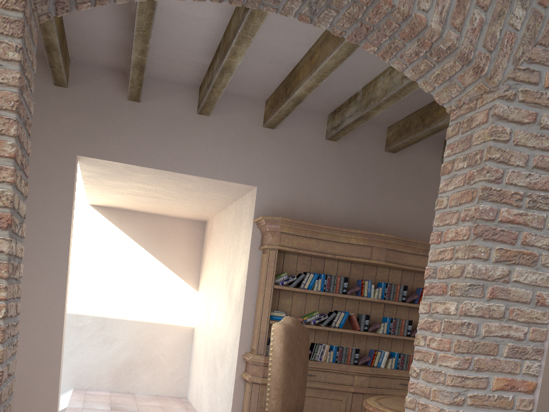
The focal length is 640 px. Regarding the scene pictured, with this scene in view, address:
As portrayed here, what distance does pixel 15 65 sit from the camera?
2.37m

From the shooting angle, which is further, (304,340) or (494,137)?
(304,340)

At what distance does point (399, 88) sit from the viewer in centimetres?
438

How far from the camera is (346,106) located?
5.33 meters

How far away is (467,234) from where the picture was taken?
9.16 feet

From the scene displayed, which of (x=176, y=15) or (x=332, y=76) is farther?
(x=332, y=76)

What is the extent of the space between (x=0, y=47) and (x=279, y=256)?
3.38m

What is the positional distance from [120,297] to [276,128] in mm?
3468

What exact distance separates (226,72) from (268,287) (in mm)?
1607

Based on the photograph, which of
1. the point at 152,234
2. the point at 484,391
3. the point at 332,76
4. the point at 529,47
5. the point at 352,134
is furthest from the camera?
the point at 152,234

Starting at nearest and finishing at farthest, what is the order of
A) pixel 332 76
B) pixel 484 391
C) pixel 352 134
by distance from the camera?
pixel 484 391 → pixel 332 76 → pixel 352 134

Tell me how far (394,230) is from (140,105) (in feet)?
7.59

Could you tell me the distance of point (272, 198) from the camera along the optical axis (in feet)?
18.3

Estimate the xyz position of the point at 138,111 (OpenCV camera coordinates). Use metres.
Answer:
(-1.05, -0.69, 5.38)

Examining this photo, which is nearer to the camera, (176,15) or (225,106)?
(176,15)

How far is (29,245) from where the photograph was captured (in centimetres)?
505

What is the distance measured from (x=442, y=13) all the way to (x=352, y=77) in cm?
211

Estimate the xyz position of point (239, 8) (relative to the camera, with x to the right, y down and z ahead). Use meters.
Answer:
(-0.19, -1.01, 3.94)

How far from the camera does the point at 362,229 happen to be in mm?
5736

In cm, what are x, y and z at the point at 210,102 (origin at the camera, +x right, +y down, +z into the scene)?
(-47, -72, 516)

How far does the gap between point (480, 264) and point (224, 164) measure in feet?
10.2

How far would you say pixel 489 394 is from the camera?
105 inches

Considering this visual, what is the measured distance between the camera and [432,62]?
2963 mm
